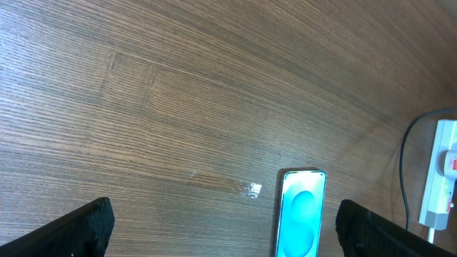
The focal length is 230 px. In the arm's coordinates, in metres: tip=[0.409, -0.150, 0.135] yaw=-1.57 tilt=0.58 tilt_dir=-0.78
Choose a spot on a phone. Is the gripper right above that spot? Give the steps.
Phone: at (302, 192)
Spot straight below the gripper: (165, 154)
Error right in the picture: about 0.171 m
Error up in the picture: about -0.059 m
Picture right, in the arm's axes = (cos(yaw), sin(yaw)) = (cos(-1.57), sin(-1.57)) = (0.001, -1.000)
Picture up, in the arm's axes = (-sin(yaw), cos(yaw)) = (1.000, 0.001)
Move = error right * picture right + error up * picture up = 0.171 * (0.001, -1.000) + (-0.059) * (1.000, 0.001) = (-0.059, -0.171) m
New position = tip + move = (0.409, -0.150) + (-0.059, -0.171) = (0.350, -0.321) m
Distance to move = sqrt((-0.059)^2 + (-0.171)^2) = 0.181 m
Lined up (within 0.02 m)? 0.181 >= 0.02, so no
